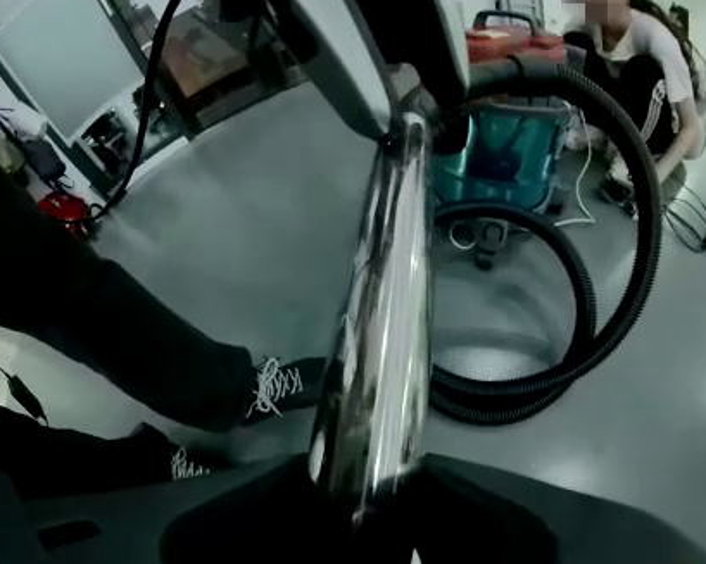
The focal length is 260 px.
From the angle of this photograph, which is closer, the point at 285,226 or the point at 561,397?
the point at 561,397

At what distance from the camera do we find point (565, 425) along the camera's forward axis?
343mm

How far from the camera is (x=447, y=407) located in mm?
406

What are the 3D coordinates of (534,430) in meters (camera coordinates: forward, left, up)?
(0.357, -0.327, -0.254)

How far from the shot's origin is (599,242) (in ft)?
1.797

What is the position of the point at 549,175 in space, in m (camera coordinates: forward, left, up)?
(0.486, -0.425, 0.253)

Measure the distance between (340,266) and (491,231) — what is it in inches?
14.59

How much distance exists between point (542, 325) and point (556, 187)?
0.364 metres

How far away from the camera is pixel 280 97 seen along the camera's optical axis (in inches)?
79.91

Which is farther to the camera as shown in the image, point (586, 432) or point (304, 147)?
point (304, 147)

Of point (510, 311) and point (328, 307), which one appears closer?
point (510, 311)

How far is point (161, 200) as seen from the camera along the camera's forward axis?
1.389 meters

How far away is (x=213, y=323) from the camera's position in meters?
0.692

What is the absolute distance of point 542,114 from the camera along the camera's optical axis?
1.178 feet

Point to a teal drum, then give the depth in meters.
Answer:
[508, 133], 0.414 meters

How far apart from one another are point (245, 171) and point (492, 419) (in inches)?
53.73

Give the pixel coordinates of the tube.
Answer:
(380,330)

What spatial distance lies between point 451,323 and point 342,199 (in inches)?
21.51

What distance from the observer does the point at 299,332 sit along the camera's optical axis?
1.980 feet
